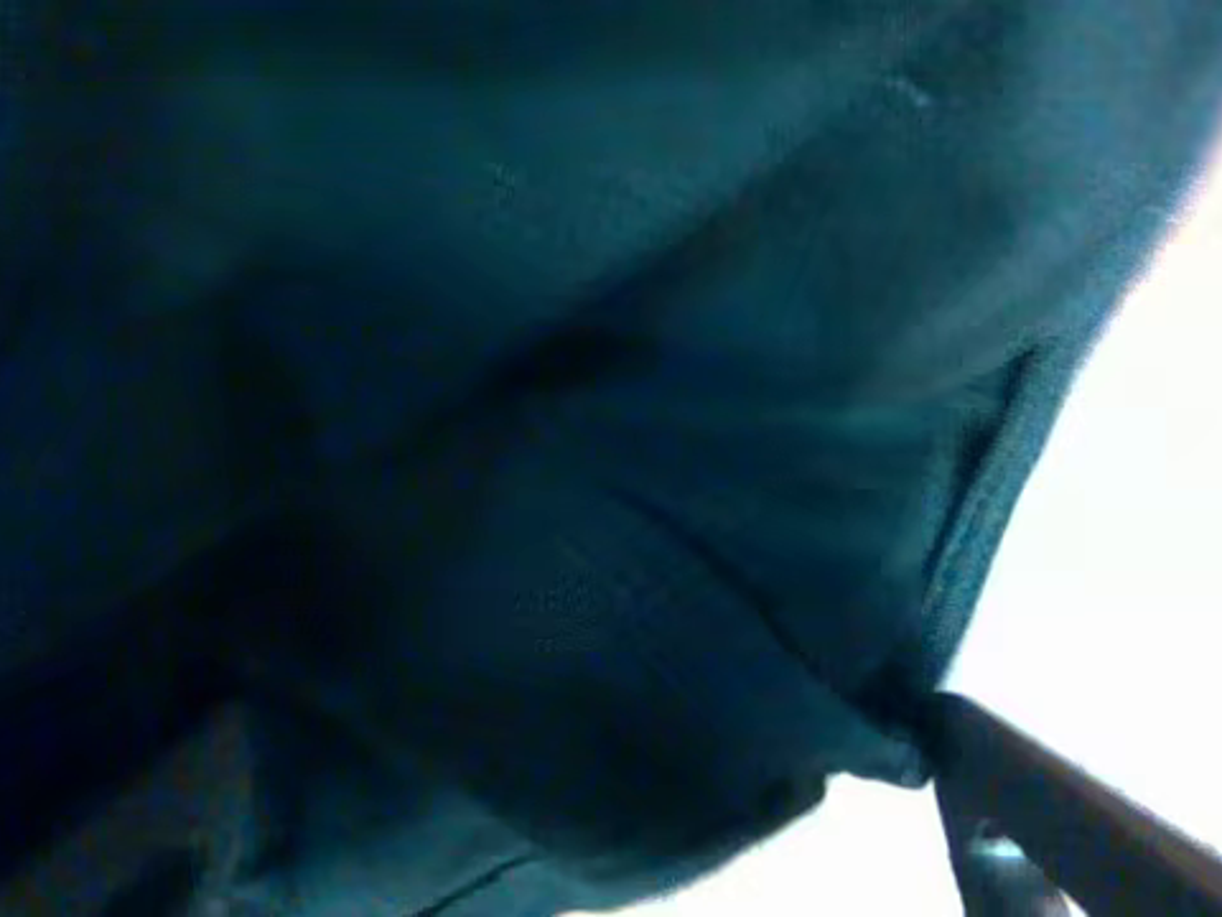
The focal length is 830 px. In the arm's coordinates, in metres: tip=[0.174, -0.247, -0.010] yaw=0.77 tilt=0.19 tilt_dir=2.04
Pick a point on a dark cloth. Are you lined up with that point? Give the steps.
Dark cloth: at (591, 296)
Where the gripper would land: (585, 746)
Gap right in the picture ≈ 0.000 m
Gap up in the picture ≈ 0.052 m
Picture right, in the arm's axes = (cos(yaw), sin(yaw)) = (cos(0.77), sin(0.77)) = (0.718, 0.696)
Picture up, in the arm's axes = (-sin(yaw), cos(yaw)) = (-0.696, 0.718)
Move = gap right × picture right + gap up × picture up = 0.000 × (0.718, 0.696) + 0.052 × (-0.696, 0.718) = (-0.036, 0.037) m
New position = tip + move = (0.174, -0.247) + (-0.036, 0.037) = (0.138, -0.210) m
Distance to move = √((-0.036)² + 0.037²) = 0.052 m
Lined up (within 0.02 m)? 0.052 ≥ 0.02, so no
